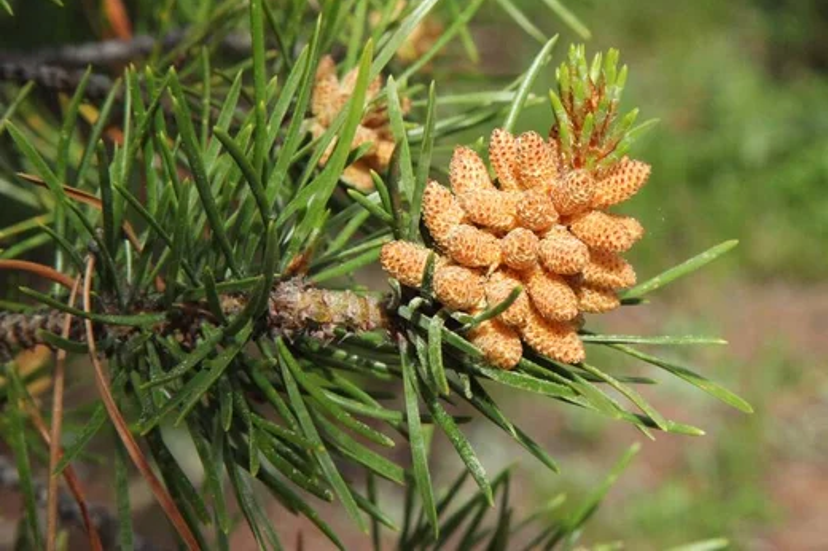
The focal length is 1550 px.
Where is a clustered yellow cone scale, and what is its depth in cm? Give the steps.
Position in the image: (535, 226)
Edge pixels: (472, 341), (615, 54)
Span in pixels = √((615 − 472)² + (341 − 54)²) = 321 px
Physical span ≈ 4.4 cm
Distance = focal length × physical span ÷ span in pixels = 1550 × 4.4 ÷ 321 = 21.2 cm
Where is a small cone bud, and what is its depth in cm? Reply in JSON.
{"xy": [607, 231], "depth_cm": 21.3}
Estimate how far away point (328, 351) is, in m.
0.23
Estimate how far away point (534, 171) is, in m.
0.21
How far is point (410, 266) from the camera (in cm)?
21.3
